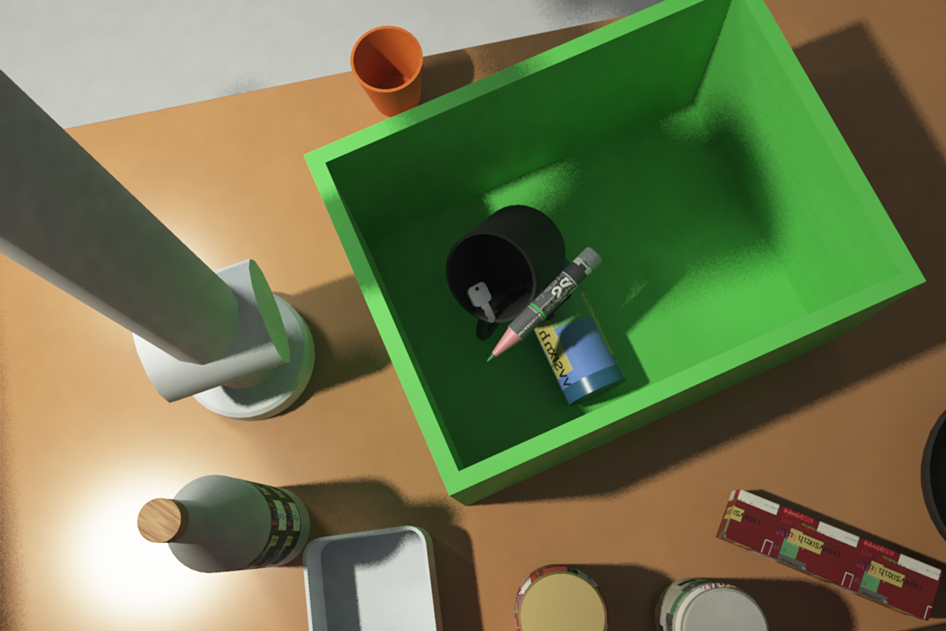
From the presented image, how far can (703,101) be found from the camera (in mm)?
984

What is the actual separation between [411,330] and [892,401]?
1.563ft

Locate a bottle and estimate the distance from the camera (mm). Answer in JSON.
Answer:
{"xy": [228, 524], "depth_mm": 724}

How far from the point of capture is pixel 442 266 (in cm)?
98.8

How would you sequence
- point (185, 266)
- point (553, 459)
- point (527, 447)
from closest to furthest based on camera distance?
1. point (185, 266)
2. point (527, 447)
3. point (553, 459)

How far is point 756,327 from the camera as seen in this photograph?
95.9 centimetres

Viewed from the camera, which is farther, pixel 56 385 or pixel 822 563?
pixel 56 385

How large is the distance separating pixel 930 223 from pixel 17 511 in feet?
3.142

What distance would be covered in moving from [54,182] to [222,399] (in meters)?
0.463

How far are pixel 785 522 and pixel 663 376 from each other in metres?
0.177

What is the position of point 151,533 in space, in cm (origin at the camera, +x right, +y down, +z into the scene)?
(-21.5, 14.6, 64.5)

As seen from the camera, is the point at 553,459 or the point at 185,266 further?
the point at 553,459

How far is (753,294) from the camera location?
38.04 inches

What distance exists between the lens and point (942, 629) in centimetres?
101.0

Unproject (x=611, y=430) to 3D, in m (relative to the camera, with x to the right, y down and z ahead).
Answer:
(0.116, 0.096, 0.808)

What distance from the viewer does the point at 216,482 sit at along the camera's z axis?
0.750m

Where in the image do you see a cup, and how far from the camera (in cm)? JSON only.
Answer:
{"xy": [389, 68], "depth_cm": 102.6}

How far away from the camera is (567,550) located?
0.921 m

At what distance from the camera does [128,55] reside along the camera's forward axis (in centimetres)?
178.2
